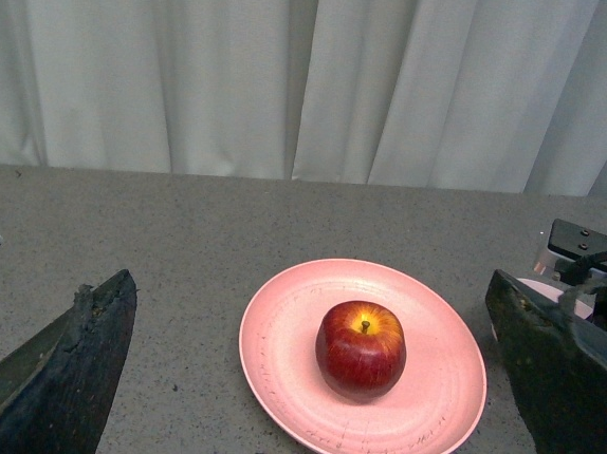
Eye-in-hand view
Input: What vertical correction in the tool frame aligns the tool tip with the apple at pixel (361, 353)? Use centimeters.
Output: down by 20 centimeters
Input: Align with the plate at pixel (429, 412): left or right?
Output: right
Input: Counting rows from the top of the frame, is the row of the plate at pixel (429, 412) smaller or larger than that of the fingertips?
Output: larger
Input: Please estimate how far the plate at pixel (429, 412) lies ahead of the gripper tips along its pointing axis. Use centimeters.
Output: 15 centimeters
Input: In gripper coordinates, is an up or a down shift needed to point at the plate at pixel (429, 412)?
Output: down
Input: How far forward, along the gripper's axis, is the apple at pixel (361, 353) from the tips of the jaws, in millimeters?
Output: 152 millimeters
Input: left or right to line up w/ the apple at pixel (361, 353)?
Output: right
